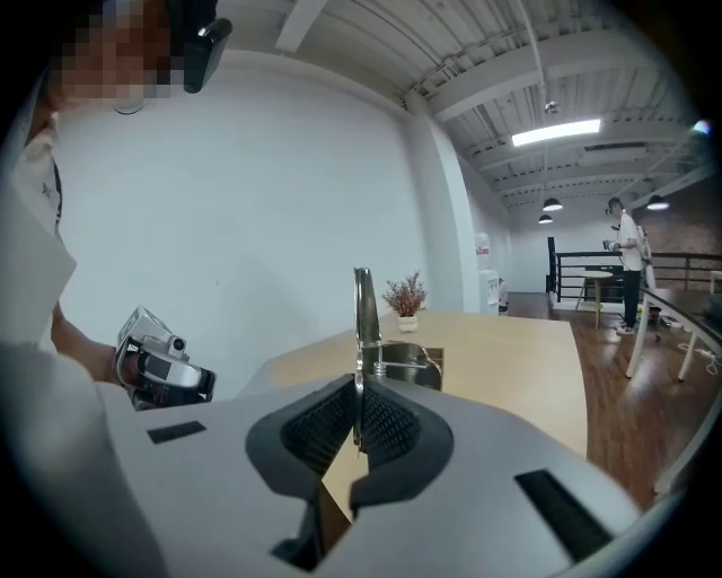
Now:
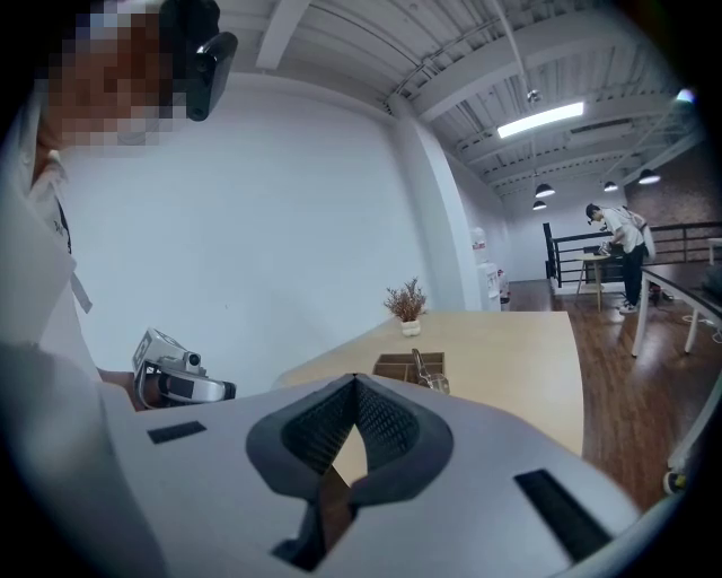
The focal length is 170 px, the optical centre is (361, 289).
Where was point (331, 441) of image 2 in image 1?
on the gripper
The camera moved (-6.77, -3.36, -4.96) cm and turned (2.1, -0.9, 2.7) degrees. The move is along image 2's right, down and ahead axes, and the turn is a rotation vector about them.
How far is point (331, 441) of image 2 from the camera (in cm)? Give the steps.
Match in image 1: it moves with the camera, so can't triangulate
Depth by eye: about 7.8 cm
